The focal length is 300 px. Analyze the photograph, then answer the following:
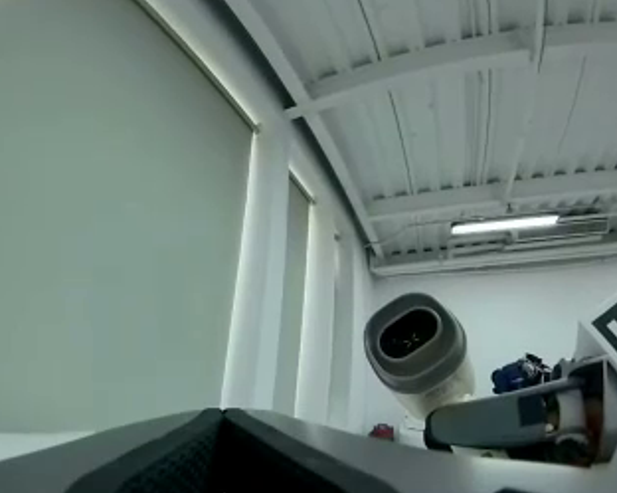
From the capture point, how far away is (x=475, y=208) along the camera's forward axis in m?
2.99

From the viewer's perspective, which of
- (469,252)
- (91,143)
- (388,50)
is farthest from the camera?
(469,252)

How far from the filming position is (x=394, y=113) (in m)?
2.18

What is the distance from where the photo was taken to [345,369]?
8.961 feet

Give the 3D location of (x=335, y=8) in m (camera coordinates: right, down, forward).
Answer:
(0.216, -1.288, 1.458)

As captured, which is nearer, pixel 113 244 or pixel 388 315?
pixel 388 315

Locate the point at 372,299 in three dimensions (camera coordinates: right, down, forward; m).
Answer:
(0.871, 0.703, 4.074)

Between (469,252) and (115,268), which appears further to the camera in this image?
(469,252)

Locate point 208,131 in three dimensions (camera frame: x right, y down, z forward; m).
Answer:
(-0.475, -0.587, 1.395)

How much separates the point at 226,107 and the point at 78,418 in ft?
5.38

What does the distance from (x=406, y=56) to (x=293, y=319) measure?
185.0 centimetres

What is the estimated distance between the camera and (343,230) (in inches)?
119.21

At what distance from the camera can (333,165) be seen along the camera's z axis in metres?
2.39

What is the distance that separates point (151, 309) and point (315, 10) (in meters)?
1.73

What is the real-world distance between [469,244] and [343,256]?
189.9 cm

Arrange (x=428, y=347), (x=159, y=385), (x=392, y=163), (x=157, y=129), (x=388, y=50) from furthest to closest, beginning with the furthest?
(x=392, y=163)
(x=388, y=50)
(x=157, y=129)
(x=159, y=385)
(x=428, y=347)

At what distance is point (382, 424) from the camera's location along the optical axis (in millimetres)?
3448

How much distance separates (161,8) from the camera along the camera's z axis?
1.07 m

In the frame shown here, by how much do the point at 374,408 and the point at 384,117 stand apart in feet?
10.60

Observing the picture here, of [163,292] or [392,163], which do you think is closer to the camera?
[163,292]

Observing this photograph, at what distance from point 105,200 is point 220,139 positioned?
0.81m

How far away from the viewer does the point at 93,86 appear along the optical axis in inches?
31.24

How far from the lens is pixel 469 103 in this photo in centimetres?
204.7
